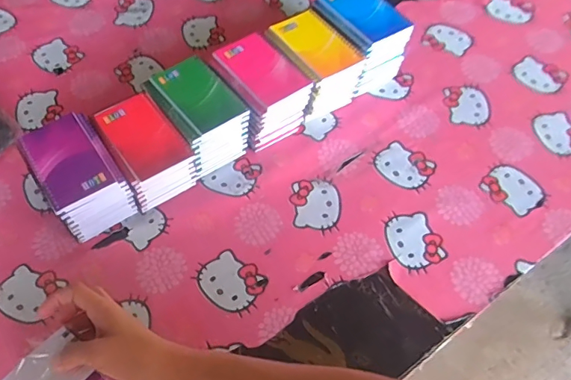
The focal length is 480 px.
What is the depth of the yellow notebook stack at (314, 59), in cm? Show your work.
Opposite edges: (298, 13), (343, 106)
Real size ≈ 15.8 cm
Size in pixels = √((343 - 298)² + (106 - 13)²) = 103 px
Distance = focal length · real size / size in pixels = 480 · 15.8 / 103 = 73.6 cm
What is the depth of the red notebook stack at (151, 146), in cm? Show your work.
Opposite edges: (124, 100), (176, 196)
Real size ≈ 15.1 cm
Size in pixels = √((176 - 124)² + (196 - 100)²) = 109 px
Distance = focal length · real size / size in pixels = 480 · 15.1 / 109 = 66.5 cm
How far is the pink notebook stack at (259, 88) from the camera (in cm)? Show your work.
Opposite edges: (244, 36), (292, 135)
Real size ≈ 16.2 cm
Size in pixels = √((292 - 244)² + (135 - 36)²) = 110 px
Distance = focal length · real size / size in pixels = 480 · 16.2 / 110 = 70.7 cm
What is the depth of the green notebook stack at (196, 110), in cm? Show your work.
Opposite edges: (174, 65), (234, 161)
Real size ≈ 16.4 cm
Size in pixels = √((234 - 174)² + (161 - 65)²) = 113 px
Distance = focal length · real size / size in pixels = 480 · 16.4 / 113 = 69.7 cm
